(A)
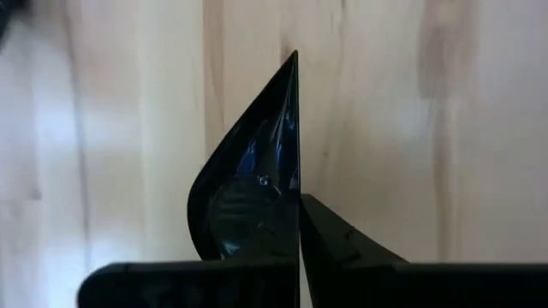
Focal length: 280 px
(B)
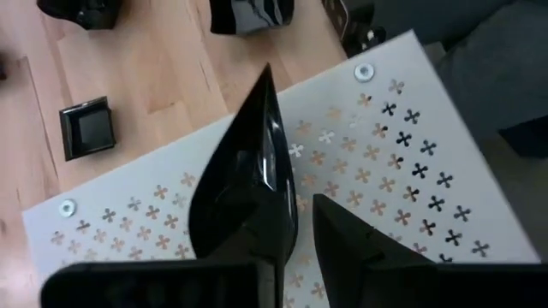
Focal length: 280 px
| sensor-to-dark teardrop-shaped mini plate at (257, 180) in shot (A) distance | 12.0 cm |
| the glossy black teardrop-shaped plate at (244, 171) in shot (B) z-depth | 12.3 cm |
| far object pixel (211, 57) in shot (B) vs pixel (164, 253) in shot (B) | pixel (211, 57) in shot (B) |
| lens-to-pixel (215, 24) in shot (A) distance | 15.0 cm |
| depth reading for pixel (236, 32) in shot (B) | 29.6 cm |
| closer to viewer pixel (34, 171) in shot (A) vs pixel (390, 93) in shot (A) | pixel (390, 93) in shot (A) |
